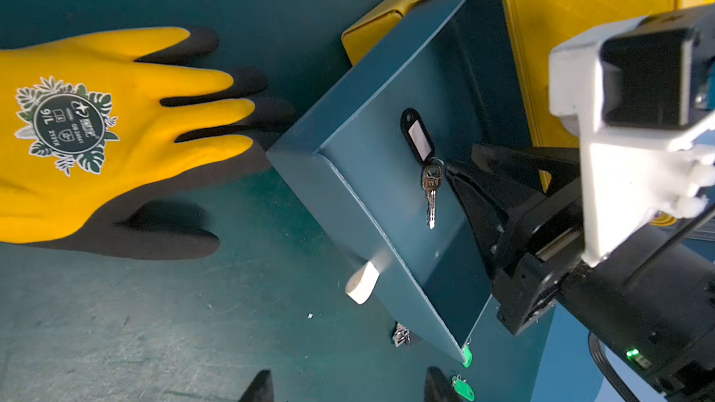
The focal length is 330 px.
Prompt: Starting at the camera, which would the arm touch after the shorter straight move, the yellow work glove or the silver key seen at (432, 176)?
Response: the yellow work glove

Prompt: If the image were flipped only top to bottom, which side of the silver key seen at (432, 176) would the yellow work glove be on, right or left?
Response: left

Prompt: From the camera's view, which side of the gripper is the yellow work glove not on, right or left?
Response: right

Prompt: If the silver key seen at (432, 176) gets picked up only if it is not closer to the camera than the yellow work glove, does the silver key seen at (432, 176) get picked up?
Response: yes

